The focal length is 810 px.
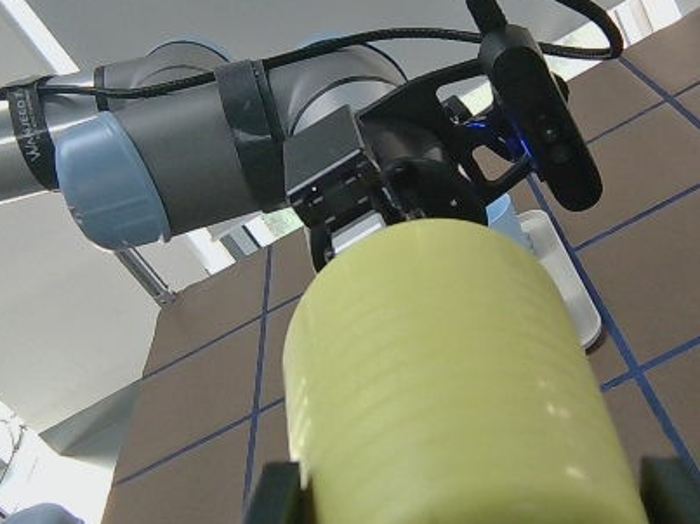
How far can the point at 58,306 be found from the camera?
9.643 feet

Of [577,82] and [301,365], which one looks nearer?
[301,365]

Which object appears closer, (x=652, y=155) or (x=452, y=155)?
(x=452, y=155)

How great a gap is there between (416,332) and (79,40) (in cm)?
236.9

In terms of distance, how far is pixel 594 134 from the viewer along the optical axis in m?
1.199

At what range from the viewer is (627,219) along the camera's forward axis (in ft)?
3.287

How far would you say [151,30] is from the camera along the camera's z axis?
7.526ft

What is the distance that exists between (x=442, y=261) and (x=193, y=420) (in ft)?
3.545

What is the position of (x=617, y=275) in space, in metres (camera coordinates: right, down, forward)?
(0.314, 0.016, 0.933)

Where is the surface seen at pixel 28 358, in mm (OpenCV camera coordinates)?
(-1161, 346, 3057)

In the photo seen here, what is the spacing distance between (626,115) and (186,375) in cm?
80.0

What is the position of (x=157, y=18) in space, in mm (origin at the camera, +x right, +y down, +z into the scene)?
(-540, -686, 2277)

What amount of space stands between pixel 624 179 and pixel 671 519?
100.1 cm

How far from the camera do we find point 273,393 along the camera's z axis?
1146mm

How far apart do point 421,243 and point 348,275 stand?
0.018 meters

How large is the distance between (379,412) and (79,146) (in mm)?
327

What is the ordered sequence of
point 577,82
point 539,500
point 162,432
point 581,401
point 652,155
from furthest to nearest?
point 577,82 > point 162,432 > point 652,155 > point 581,401 > point 539,500

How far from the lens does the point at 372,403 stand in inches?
5.92

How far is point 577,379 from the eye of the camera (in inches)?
6.31

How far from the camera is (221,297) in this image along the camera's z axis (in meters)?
1.475

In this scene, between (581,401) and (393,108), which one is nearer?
(581,401)

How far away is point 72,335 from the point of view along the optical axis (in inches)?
118.38

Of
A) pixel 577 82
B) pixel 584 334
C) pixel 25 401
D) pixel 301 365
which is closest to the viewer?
pixel 301 365
